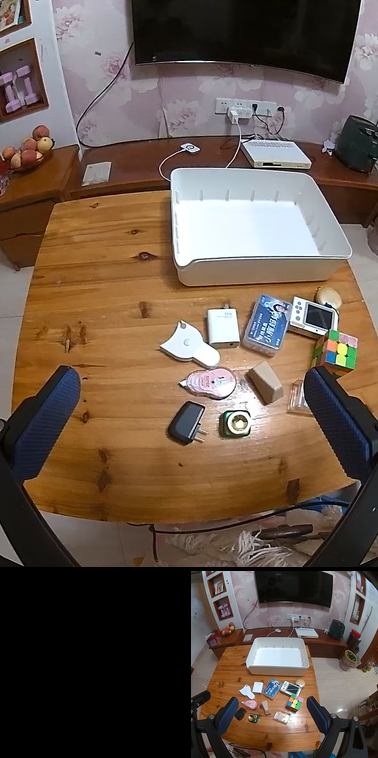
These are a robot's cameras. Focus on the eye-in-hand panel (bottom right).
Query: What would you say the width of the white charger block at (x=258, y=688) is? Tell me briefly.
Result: Looks like 4.7 centimeters.
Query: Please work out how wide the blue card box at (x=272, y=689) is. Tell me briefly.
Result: 6.0 centimeters wide.
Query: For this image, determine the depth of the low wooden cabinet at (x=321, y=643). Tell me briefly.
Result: Roughly 107.0 centimeters from the viewpoint.
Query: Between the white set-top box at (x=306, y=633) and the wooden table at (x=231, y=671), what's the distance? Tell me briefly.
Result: About 109.8 centimeters apart.
